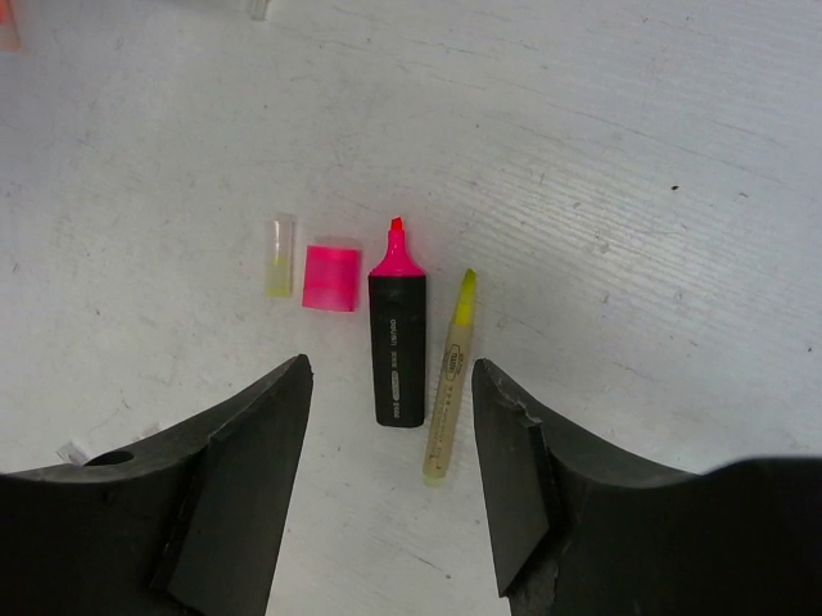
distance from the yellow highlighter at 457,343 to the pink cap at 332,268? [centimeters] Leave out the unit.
6.9
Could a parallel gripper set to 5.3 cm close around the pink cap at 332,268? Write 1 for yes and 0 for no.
1
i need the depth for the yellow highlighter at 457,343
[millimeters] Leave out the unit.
233
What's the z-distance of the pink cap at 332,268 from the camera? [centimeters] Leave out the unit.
24.1
